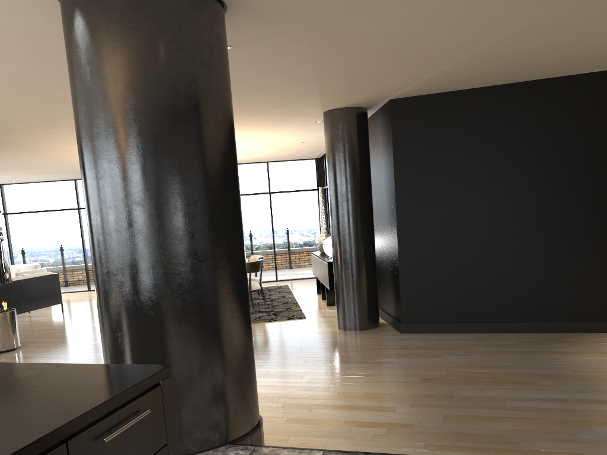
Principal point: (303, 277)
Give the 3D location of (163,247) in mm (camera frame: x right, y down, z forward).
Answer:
(-744, -161, 2779)

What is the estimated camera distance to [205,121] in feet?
9.37

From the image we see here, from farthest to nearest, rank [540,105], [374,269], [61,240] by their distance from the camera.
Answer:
[61,240] > [374,269] > [540,105]

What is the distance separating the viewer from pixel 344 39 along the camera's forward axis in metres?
3.78

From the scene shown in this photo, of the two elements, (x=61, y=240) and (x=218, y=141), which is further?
(x=61, y=240)

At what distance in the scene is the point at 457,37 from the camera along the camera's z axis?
12.9ft

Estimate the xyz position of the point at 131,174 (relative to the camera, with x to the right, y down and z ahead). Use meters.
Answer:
(-0.89, -0.53, 2.71)

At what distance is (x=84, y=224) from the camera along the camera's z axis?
1278 cm

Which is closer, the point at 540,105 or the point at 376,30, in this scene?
the point at 376,30

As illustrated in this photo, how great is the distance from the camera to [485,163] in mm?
5772

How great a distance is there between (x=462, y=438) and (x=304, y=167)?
928 cm

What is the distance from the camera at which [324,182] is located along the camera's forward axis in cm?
1167

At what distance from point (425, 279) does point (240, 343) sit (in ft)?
11.6

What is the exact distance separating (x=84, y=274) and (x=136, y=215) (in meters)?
11.1

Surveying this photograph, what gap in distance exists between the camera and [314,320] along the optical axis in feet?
24.4

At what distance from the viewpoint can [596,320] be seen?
5.66 m

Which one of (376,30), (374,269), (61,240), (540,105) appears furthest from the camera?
(61,240)

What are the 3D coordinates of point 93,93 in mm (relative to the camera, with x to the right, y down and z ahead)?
(-1070, -939, 2664)

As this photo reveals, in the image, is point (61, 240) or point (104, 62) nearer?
point (104, 62)

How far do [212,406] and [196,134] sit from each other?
1.51 m

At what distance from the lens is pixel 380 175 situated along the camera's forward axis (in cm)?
671

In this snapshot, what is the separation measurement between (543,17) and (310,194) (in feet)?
27.8

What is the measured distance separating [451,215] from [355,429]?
320 centimetres
